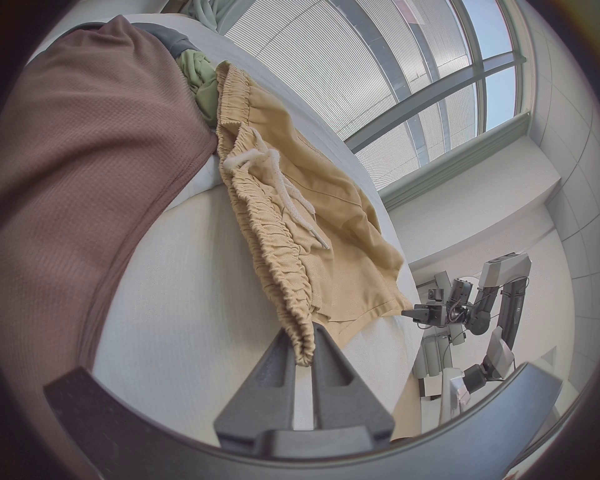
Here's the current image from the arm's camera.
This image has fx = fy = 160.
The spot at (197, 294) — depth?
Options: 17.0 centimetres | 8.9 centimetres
8.9 centimetres

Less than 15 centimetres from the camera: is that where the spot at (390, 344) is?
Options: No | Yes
No

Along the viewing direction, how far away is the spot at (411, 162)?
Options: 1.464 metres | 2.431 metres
1.464 metres

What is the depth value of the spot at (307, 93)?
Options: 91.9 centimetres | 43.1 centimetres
91.9 centimetres

